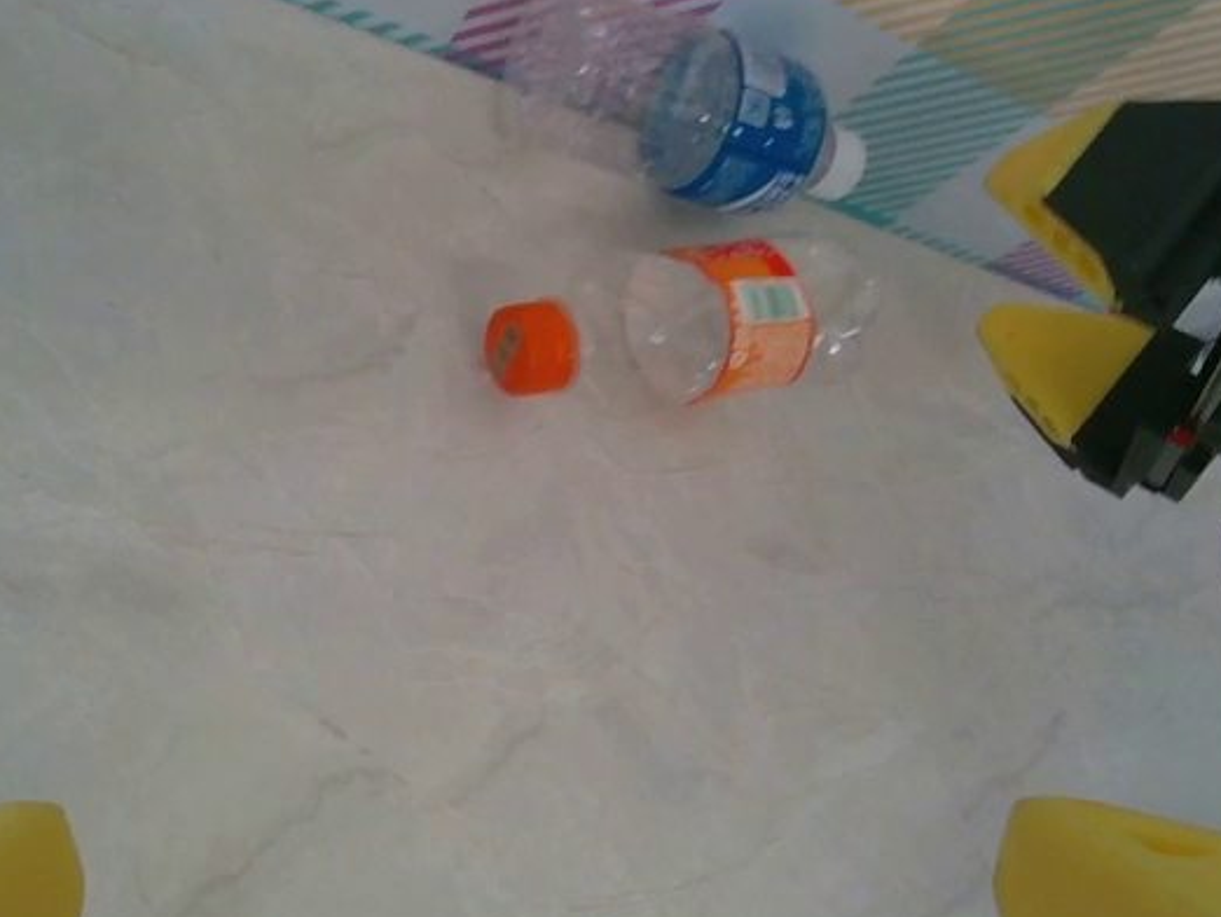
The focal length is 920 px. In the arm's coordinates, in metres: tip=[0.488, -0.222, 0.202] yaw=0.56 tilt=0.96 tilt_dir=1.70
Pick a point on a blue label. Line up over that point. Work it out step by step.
Blue label: pixel (768, 150)
Where the gripper would land: (181, 869)
Gap right in the picture ≈ 0.171 m
Gap up in the picture ≈ 0.258 m
Picture right, in the arm's axes = (cos(yaw), sin(yaw)) = (cos(0.56), sin(0.56)) = (0.847, 0.531)
Picture up, in the arm's axes = (-sin(yaw), cos(yaw)) = (-0.531, 0.847)
Move = gap right × picture right + gap up × picture up = 0.171 × (0.847, 0.531) + 0.258 × (-0.531, 0.847) = (0.008, 0.309) m
Target = tip + move = (0.488, -0.222) + (0.008, 0.309) = (0.496, 0.087) m
Length of the move = √(0.008² + 0.309²) = 0.309 m
Lined up before the move (within 0.02 m)? 0.309 ≥ 0.02, so no
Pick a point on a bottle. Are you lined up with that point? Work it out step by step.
Bottle: pixel (686, 323)
Where the gripper would land: (181, 869)
Gap right in the picture ≈ 0.129 m
Gap up in the picture ≈ 0.170 m
Picture right, in the arm's axes = (cos(yaw), sin(yaw)) = (cos(0.56), sin(0.56)) = (0.847, 0.531)
Picture up, in the arm's axes = (-sin(yaw), cos(yaw)) = (-0.531, 0.847)
Move = gap right × picture right + gap up × picture up = 0.129 × (0.847, 0.531) + 0.170 × (-0.531, 0.847) = (0.019, 0.212) m
Target = tip + move = (0.488, -0.222) + (0.019, 0.212) = (0.507, -0.010) m
Length of the move = √(0.019² + 0.212²) = 0.213 m
Lined up (within 0.02 m)? 0.213 ≥ 0.02, so no
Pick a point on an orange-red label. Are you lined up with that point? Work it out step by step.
Orange-red label: pixel (773, 326)
Where the gripper would land: (181, 869)
Gap right in the picture ≈ 0.162 m
Gap up in the picture ≈ 0.175 m
Picture right, in the arm's axes = (cos(yaw), sin(yaw)) = (cos(0.56), sin(0.56)) = (0.847, 0.531)
Picture up, in the arm's axes = (-sin(yaw), cos(yaw)) = (-0.531, 0.847)
Move = gap right × picture right + gap up × picture up = 0.162 × (0.847, 0.531) + 0.175 × (-0.531, 0.847) = (0.044, 0.234) m
Target = tip + move = (0.488, -0.222) + (0.044, 0.234) = (0.532, 0.012) m
Length of the move = √(0.044² + 0.234²) = 0.238 m
Lined up (within 0.02 m)? 0.238 ≥ 0.02, so no
